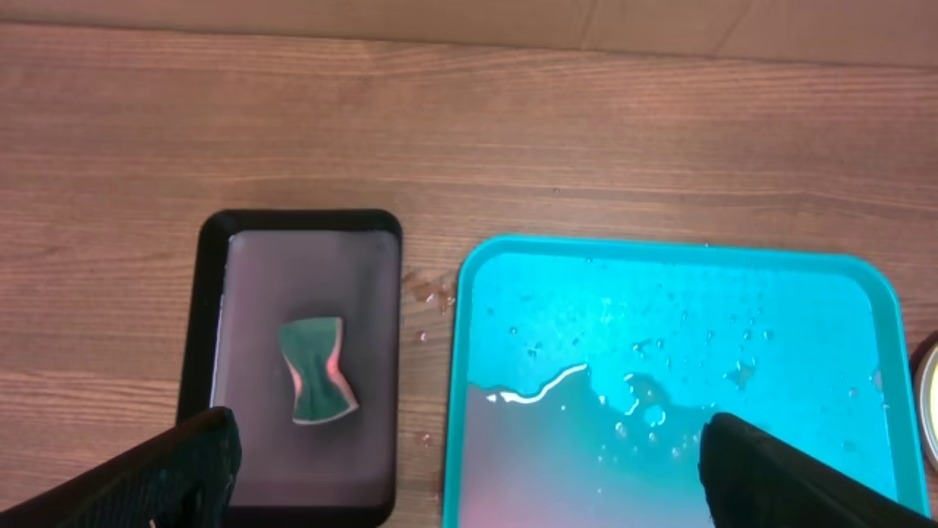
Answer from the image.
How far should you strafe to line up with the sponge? Left 140 millimeters
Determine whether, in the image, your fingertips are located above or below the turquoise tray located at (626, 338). Below
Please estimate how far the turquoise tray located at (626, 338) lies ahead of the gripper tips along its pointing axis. About 302 millimeters
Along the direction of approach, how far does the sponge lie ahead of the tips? About 277 millimeters
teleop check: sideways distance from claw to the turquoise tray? Right 147 millimeters
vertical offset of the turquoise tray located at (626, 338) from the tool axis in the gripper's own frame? Down 186 millimeters
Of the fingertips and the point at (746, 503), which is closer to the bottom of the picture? The point at (746, 503)
